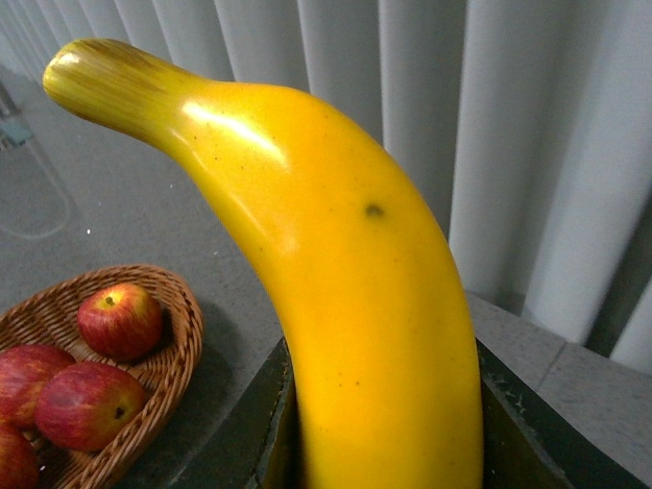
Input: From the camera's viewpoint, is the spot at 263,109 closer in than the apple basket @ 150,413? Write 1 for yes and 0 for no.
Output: 1
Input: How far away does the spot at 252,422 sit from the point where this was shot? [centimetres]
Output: approx. 6.5 centimetres
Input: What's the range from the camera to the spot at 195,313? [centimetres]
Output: approx. 39.0 centimetres
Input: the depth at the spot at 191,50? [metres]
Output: approx. 0.588 metres
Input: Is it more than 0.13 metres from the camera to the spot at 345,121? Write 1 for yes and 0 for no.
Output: 0
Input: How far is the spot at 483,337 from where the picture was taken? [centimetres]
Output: approx. 39.7 centimetres
